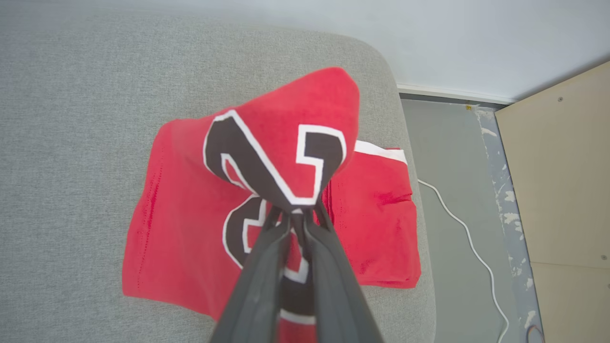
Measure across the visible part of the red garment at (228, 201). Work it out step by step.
True size ~ 30.4 cm
Edges: (132, 218), (406, 171)
Size in pixels = sqrt((406 - 132)**2 + (218 - 171)**2) = 278 px
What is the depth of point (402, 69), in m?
0.598
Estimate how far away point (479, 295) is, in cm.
69.8
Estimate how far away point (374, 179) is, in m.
0.265
